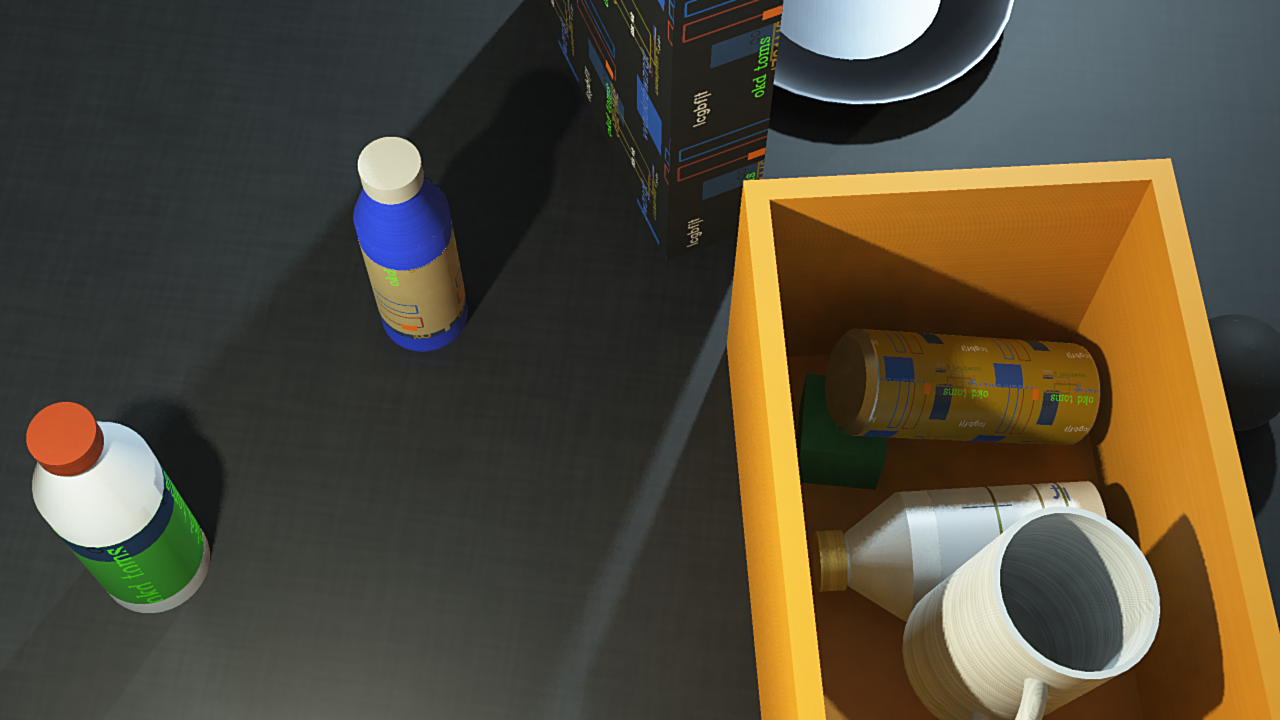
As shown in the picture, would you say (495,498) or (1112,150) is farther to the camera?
(1112,150)

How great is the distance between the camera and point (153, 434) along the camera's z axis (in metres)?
0.938

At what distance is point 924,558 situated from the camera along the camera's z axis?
83.9cm

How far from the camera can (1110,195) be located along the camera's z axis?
82.0 centimetres

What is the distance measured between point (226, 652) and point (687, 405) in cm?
27.3

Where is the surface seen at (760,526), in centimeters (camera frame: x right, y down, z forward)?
(5.6, 7.8, 81.8)

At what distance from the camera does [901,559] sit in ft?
2.761

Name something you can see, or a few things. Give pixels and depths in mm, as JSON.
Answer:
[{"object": "can", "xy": [961, 388], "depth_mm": 855}]

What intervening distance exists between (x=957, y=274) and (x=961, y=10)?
9.42 inches

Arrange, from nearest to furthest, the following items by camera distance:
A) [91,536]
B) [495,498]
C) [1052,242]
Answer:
1. [91,536]
2. [1052,242]
3. [495,498]

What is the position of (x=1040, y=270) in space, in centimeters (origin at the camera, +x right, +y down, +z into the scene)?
(20.3, -4.5, 88.3)

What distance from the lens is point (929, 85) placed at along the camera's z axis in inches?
39.95

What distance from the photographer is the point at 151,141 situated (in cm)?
102.0

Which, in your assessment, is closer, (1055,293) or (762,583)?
(762,583)

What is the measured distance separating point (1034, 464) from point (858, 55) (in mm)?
275

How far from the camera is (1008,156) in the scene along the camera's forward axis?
1016 millimetres

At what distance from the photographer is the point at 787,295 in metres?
0.891

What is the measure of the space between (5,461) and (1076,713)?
57.2cm
